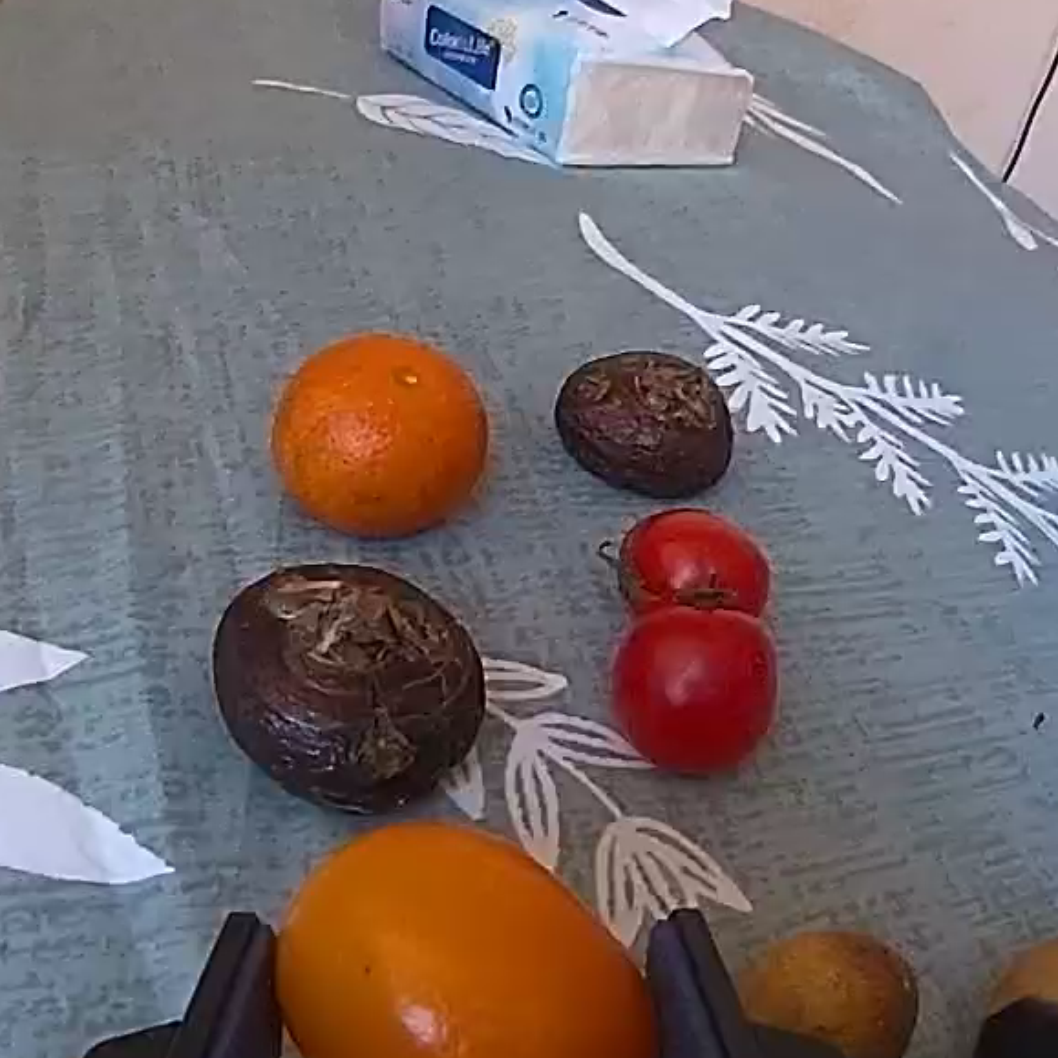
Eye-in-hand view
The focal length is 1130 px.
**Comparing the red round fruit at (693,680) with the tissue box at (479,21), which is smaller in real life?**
The red round fruit

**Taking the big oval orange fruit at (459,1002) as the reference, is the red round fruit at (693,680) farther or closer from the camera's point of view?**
Farther

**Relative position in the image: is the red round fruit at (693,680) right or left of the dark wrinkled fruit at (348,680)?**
Right

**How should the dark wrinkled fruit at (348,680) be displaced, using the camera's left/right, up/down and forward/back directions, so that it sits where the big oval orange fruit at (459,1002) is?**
Right: 1.6 cm, down: 3.0 cm, back: 5.6 cm

